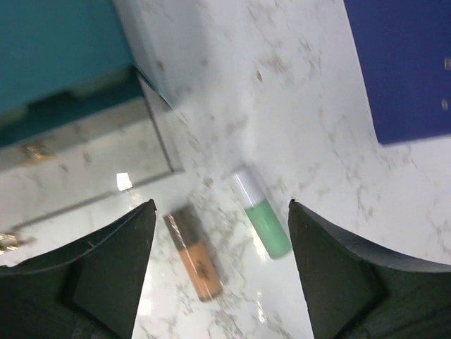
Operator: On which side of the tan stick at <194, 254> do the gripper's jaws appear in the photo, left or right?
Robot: Right
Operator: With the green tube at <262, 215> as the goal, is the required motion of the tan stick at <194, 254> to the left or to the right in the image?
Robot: Right
